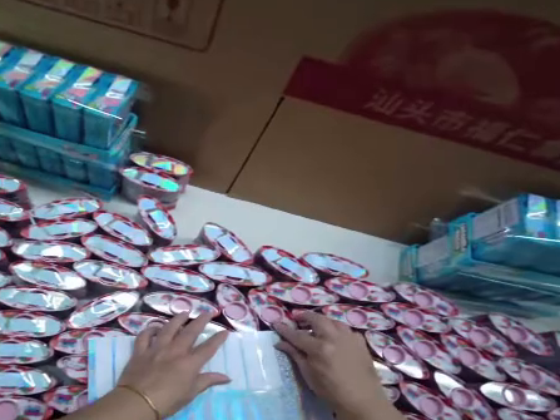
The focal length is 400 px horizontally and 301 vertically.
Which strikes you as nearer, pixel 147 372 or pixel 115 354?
pixel 147 372

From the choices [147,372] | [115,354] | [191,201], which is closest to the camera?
[147,372]

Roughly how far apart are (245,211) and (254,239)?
62 millimetres

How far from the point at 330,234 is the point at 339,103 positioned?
276mm

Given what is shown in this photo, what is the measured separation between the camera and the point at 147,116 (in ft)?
1.697

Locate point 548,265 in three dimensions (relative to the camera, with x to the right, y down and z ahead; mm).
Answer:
(295, 90, 548)

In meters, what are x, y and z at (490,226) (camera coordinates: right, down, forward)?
(0.234, 0.031, 0.553)

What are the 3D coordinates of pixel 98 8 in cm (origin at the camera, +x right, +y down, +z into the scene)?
(-18.2, -26.3, 40.8)

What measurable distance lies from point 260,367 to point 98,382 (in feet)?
0.578

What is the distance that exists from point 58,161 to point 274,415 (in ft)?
1.588

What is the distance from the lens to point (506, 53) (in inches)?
17.04

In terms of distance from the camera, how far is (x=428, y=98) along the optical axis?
1.570 ft

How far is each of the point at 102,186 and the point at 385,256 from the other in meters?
0.455

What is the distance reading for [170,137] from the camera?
54.4 cm

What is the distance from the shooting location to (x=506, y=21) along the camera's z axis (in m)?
0.409

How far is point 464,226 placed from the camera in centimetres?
58.4

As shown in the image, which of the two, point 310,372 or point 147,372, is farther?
point 310,372

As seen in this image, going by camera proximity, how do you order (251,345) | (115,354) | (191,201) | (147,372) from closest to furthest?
1. (147,372)
2. (115,354)
3. (251,345)
4. (191,201)

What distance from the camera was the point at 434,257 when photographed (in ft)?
2.010

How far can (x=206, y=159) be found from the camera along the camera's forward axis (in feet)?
1.881

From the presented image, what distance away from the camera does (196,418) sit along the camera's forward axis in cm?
36.2

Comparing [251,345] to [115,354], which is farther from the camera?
[251,345]

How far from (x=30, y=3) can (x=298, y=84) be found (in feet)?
0.975
